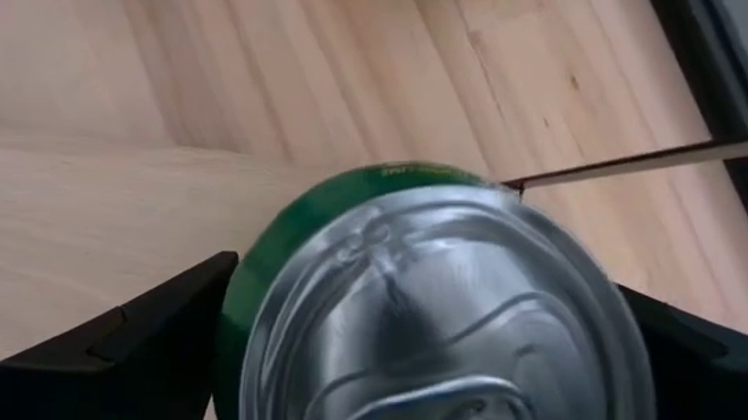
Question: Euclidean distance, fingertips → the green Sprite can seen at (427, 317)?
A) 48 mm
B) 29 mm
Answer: A

